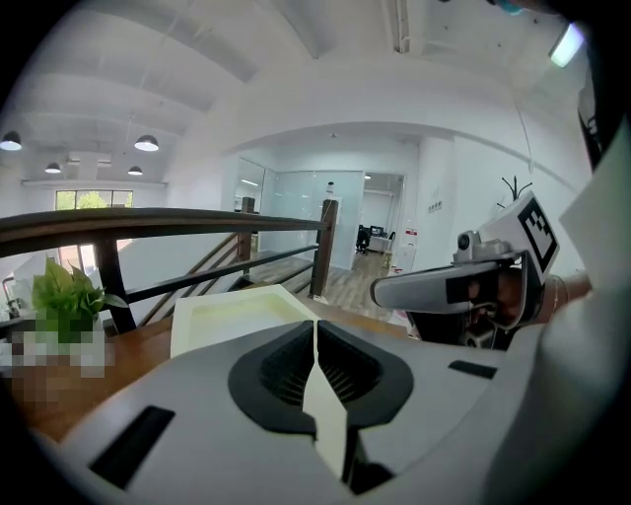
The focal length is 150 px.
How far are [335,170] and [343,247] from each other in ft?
6.26

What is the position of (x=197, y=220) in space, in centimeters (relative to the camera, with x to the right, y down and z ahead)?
(-36.1, -9.2, 38.6)

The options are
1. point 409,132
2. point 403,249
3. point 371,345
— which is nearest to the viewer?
point 371,345

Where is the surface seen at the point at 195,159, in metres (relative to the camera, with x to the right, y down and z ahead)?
(-2.833, -2.172, 2.651)

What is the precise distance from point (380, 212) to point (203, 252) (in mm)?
4800

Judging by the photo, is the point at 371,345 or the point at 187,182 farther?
the point at 187,182

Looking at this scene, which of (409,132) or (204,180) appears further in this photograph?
(204,180)

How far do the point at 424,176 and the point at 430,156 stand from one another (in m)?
0.41

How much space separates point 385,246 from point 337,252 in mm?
2088

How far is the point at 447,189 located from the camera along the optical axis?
125.3 centimetres

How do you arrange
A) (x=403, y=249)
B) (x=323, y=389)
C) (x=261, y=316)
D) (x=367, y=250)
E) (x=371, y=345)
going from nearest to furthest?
(x=371, y=345), (x=323, y=389), (x=261, y=316), (x=403, y=249), (x=367, y=250)

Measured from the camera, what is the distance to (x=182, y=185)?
2.96m

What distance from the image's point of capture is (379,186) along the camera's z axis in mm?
4211

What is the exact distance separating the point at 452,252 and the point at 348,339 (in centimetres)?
164.0

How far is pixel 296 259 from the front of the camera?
3806 mm

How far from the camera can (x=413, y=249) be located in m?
2.28

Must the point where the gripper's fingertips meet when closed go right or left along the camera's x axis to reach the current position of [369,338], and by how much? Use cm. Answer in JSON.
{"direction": "right", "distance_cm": 2.3}

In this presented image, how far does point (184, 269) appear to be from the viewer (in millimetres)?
1513

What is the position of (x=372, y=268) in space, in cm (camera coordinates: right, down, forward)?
(155.7, 50.2, 387.1)

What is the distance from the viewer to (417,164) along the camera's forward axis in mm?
2591

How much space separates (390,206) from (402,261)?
8.938 feet

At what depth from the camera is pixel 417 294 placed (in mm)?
98

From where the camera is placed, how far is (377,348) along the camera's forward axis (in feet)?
0.21

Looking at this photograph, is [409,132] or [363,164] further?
[363,164]

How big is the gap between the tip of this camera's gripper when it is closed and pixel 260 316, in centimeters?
34.3

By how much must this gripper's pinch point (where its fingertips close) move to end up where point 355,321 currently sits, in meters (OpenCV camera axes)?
(0.120, 0.170, 0.326)

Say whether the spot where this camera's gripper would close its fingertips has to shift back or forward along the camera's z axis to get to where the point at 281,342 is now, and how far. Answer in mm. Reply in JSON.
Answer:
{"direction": "back", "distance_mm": 38}
